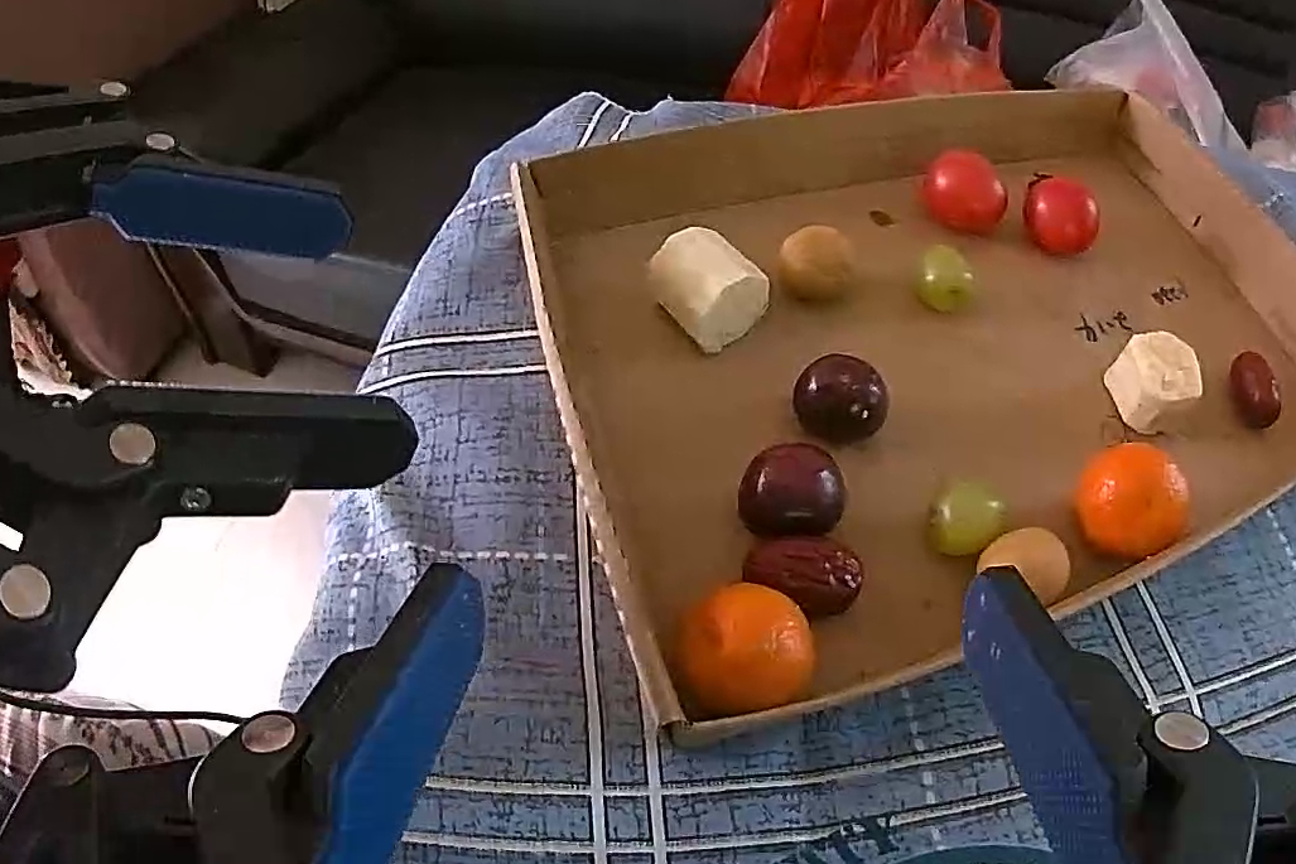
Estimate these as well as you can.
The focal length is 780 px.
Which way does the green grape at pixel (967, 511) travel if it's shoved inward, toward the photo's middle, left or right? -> Left
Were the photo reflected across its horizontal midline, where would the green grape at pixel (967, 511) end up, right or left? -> Right
